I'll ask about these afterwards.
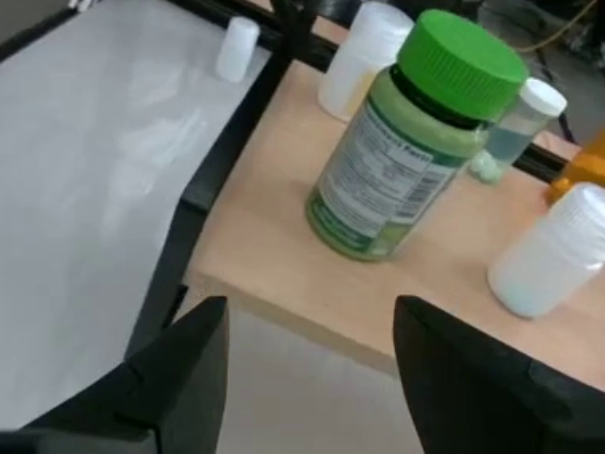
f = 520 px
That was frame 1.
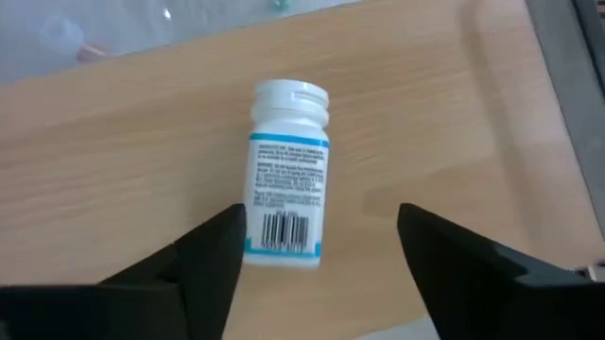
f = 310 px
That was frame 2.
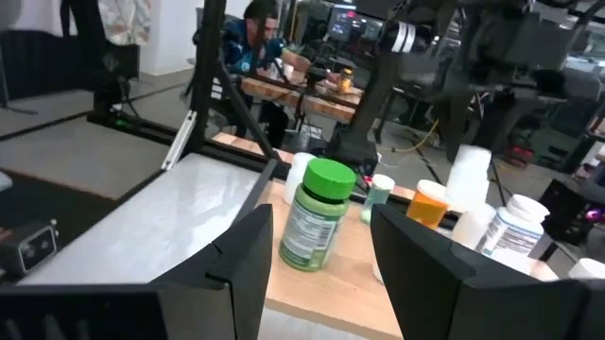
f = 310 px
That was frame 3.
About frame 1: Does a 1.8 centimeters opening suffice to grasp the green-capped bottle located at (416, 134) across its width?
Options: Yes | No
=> No
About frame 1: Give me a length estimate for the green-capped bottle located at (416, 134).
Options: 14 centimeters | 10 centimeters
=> 10 centimeters
